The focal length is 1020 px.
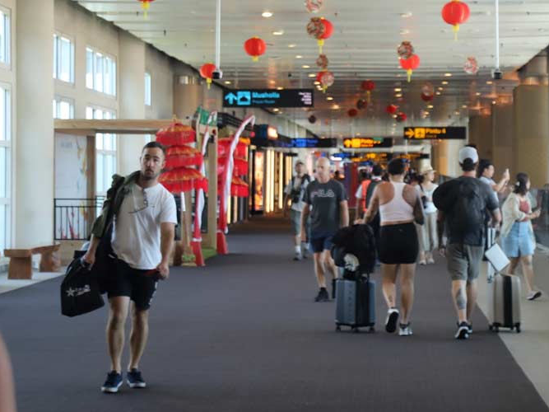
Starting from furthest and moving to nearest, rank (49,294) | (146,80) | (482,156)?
(482,156) → (146,80) → (49,294)

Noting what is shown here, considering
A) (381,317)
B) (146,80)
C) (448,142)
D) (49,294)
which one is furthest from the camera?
(448,142)

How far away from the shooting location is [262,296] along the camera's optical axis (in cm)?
1298

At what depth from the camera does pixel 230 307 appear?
1170 centimetres

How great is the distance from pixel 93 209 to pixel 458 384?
1363 cm

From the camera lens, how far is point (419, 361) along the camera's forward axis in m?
8.08

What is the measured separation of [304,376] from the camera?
24.2ft

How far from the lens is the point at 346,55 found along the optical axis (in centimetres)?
2651

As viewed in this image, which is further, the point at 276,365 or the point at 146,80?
the point at 146,80

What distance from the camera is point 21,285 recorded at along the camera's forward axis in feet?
47.0

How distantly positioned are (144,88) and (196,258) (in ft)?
24.2

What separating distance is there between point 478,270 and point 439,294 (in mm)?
3791

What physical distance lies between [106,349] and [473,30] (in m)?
15.6

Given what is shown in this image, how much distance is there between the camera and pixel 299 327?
10.0m

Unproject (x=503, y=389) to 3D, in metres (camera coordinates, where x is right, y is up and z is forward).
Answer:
(1.54, -1.23, 6.91)

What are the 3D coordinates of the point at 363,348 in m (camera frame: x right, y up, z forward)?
(0.76, -1.22, 8.74)

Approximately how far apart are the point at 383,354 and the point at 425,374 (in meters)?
0.97

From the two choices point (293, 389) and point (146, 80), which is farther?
point (146, 80)

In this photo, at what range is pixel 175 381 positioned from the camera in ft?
23.4

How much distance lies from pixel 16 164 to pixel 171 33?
7.02 meters

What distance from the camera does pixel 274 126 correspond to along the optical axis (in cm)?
4859

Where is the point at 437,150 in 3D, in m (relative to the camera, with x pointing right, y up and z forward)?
(12.14, 4.14, 76.40)

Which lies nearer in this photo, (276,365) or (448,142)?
(276,365)
